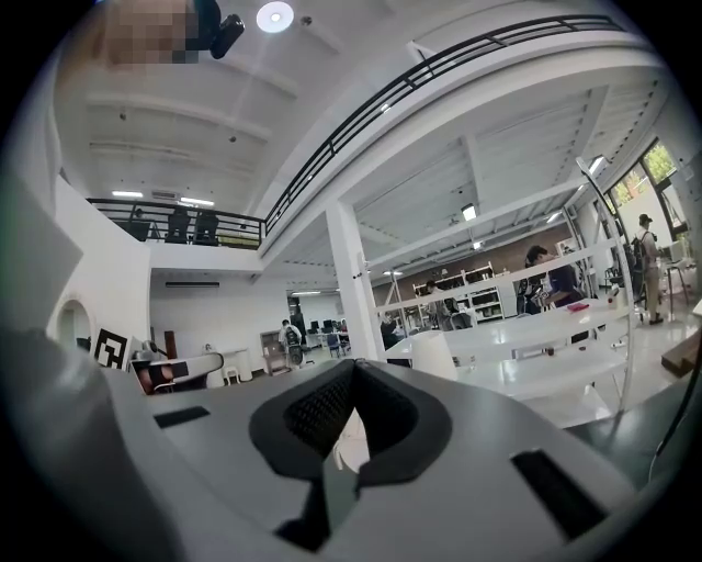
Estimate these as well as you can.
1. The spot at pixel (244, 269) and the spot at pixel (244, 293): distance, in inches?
approx 44 inches
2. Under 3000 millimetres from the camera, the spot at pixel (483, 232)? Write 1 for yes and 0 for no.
1
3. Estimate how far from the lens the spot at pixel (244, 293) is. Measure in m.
Maybe 3.93 metres.
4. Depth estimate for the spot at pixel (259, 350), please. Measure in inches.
I'd estimate 150 inches.
